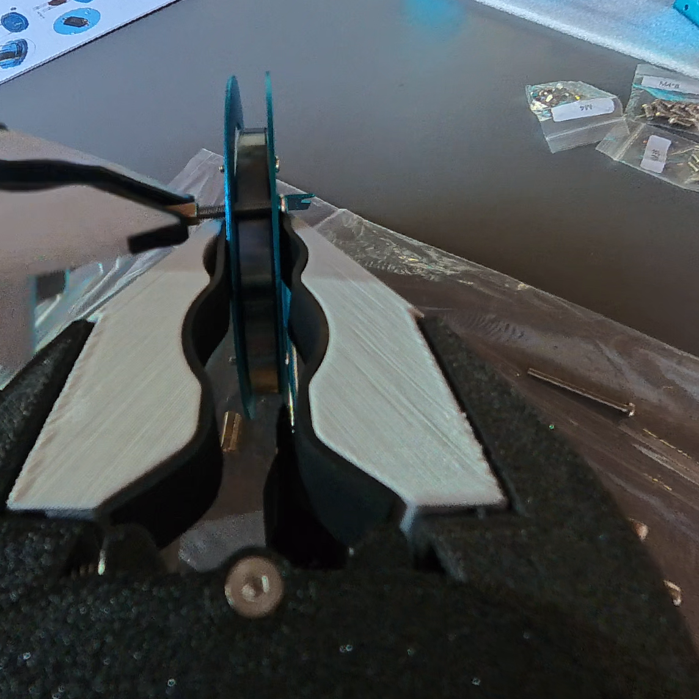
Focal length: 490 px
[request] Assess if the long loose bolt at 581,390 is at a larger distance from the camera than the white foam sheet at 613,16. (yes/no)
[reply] No
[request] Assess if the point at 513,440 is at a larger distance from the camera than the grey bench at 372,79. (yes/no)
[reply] No
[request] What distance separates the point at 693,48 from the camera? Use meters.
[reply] Depth: 0.323 m.
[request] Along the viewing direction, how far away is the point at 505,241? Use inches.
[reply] I'd estimate 10.1 in.
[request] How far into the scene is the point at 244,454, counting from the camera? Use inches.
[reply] That's 8.0 in.
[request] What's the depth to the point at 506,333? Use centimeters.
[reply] Depth: 23.3 cm.
